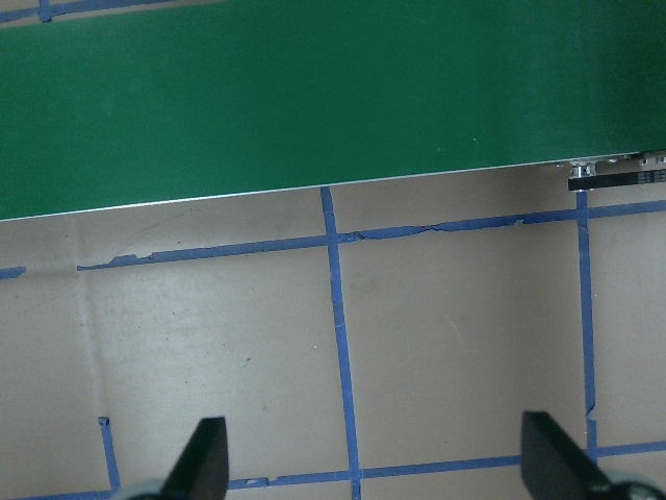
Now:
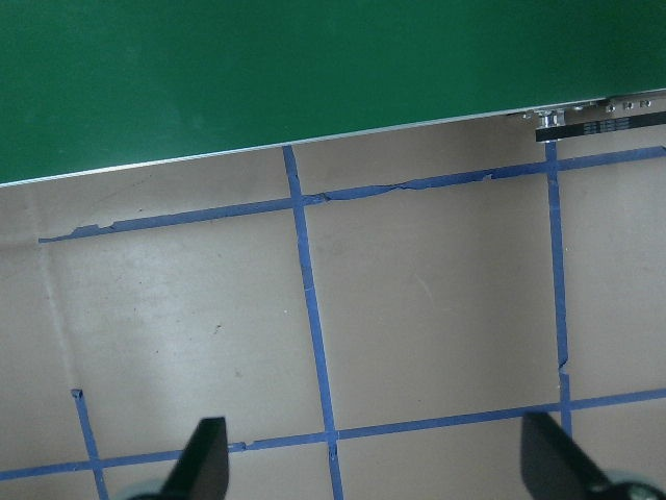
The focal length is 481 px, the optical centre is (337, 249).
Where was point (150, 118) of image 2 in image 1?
[199, 156]
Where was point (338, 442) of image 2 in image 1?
[362, 481]
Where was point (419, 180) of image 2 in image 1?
[452, 223]
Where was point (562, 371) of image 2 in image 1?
[589, 417]
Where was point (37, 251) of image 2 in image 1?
[75, 278]
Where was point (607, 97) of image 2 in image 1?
[640, 151]
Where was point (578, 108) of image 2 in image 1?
[611, 161]
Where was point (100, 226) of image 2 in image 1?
[138, 256]
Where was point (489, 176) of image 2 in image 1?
[521, 221]
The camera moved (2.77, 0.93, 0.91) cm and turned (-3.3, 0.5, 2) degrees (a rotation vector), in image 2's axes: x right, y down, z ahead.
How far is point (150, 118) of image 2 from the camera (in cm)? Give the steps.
Match in image 1: (199, 156)
Lens distortion: small
Without the rotation = (199, 156) rotated by (3.3, -0.5, -2) degrees = (189, 132)
Parallax in x = 189 − 150 = 39 px
Pixels from centre = 189 − 337 = -148 px
Depth = (focal length × move right − pixels from centre × move ahead) ÷ parallax = (481 × 2.77 − (-148) × 0.91) ÷ 39 = (1332.37 − (-134.68)) ÷ 39 = 1467.05 ÷ 39 = 37.6 cm
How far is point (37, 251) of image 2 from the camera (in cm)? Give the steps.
Match in image 1: (75, 278)
Lens distortion: small
Without the rotation = (75, 278) rotated by (3.3, -0.5, -2) degrees = (71, 260)
Parallax in x = 71 − 37 = 34 px
Pixels from centre = 71 − 337 = -266 px
Depth = (focal length × move right − pixels from centre × move ahead) ÷ parallax = (481 × 2.77 − (-266) × 0.91) ÷ 34 = (1332.37 − (-242.06)) ÷ 34 = 1574.43 ÷ 34 = 46.3 cm
